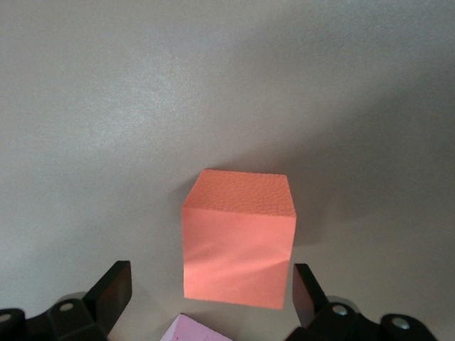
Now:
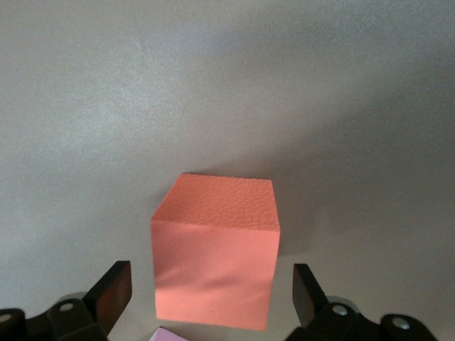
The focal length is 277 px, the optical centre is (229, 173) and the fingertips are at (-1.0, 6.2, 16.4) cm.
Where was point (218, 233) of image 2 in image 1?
[241, 219]
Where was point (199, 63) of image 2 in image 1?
[221, 70]
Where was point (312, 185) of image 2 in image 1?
[324, 180]
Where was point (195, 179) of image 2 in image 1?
[217, 174]
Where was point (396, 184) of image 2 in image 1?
[401, 178]
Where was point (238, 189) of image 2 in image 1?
[256, 182]
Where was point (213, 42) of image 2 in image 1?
[234, 51]
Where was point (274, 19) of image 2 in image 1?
[289, 30]
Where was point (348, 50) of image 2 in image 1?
[357, 57]
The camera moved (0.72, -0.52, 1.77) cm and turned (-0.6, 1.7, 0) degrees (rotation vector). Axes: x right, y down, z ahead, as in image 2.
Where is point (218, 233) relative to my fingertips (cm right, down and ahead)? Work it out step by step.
Same point in image 1: (241, 219)
Lens distortion: small
Without the rotation = (241, 219) rotated by (0.6, -1.7, 0) degrees = (233, 216)
Parallax in y = 216 - 233 = -17 px
Pixels from centre = 216 - 173 = 43 px
Depth = (focal length × move down - pixels from centre × move ahead) / parallax = (277 × (-0.52) - 43 × 1.77) / (-17) = (-144.04 - 76.11) / (-17) = -220.15 / (-17) = 13.0 cm
Right of the camera = (x - centre x) × depth / focal length = (218 - 229) × 13.0 / 277 = -0.5 cm
Down from the camera = (y - centre y) × depth / focal length = (233 - 173) × 13.0 / 277 = 2.8 cm
Offset = (right, down, depth) - fingertips = (-0.5, 2.8, 13.0) - (-1.0, 6.2, 16.4) = (0.5, -3.4, -3.4) cm
Between the fingers? no
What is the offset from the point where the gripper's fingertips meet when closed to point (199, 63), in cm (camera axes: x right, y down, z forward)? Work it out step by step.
Same point in image 1: (221, 70)
Lens distortion: small
Without the rotation = (221, 70) rotated by (0.6, -1.7, 0) degrees = (213, 67)
Parallax in x = 213 - 199 = 14 px
Pixels from centre = 213 - 229 = -16 px
Depth = (focal length × move right - pixels from centre × move ahead) / parallax = (277 × 0.72 - (-16) × 1.77) / 14 = (199.44 - (-28.32)) / 14 = 227.76 / 14 = 16.3 cm
Right of the camera = (x - centre x) × depth / focal length = (199 - 229) × 16.3 / 277 = -1.8 cm
Down from the camera = (y - centre y) × depth / focal length = (63 - 173) × 16.3 / 277 = -6.5 cm
Offset = (right, down, depth) - fingertips = (-1.8, -6.5, 16.3) - (-1.0, 6.2, 16.4) = (-0.8, -12.7, -0.1) cm
Between the fingers? no
